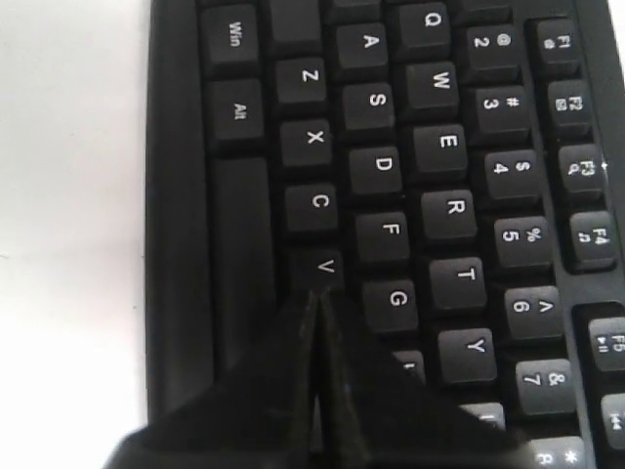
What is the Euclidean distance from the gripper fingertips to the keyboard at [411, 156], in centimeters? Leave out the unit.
6.0
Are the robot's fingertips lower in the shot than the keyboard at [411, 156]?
yes
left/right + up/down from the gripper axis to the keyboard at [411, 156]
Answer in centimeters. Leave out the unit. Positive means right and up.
2.8, 4.1
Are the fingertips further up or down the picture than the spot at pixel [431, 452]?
up
